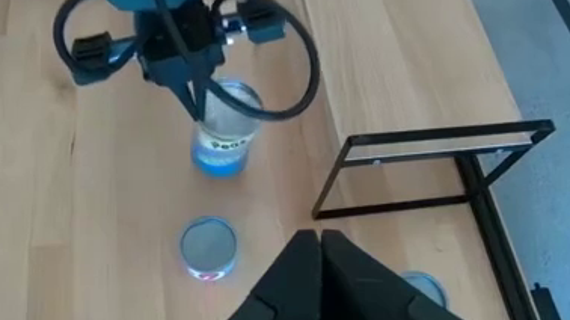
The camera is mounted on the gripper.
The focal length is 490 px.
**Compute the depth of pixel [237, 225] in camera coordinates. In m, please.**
The camera is 0.568 m from pixel [237, 225].

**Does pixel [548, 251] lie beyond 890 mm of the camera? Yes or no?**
Yes.

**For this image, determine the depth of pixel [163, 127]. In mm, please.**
Pixel [163, 127] sits about 613 mm away.

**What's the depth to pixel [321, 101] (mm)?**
Around 665 mm.

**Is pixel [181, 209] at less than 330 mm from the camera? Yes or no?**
No.

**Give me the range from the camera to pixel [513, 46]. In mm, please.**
Around 1903 mm.

